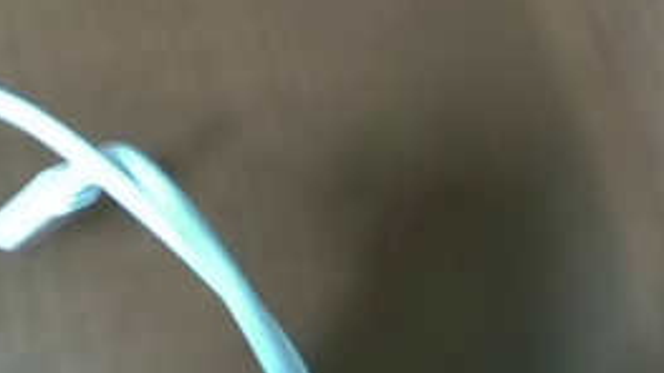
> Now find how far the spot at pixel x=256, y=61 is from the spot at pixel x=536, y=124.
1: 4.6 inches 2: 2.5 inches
2: 2.5 inches
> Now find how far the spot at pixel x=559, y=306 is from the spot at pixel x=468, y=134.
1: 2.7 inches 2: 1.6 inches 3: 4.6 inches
2: 1.6 inches
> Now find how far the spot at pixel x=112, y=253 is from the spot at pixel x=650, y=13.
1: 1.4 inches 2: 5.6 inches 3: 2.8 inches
2: 5.6 inches
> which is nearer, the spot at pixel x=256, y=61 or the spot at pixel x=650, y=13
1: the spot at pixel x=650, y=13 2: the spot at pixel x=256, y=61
2: the spot at pixel x=256, y=61
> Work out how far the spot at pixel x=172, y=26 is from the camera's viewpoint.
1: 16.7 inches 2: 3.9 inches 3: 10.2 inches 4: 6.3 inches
4: 6.3 inches
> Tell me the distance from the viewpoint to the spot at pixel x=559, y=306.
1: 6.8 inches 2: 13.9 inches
1: 6.8 inches
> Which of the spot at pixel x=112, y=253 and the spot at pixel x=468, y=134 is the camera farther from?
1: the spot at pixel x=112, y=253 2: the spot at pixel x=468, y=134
2: the spot at pixel x=468, y=134
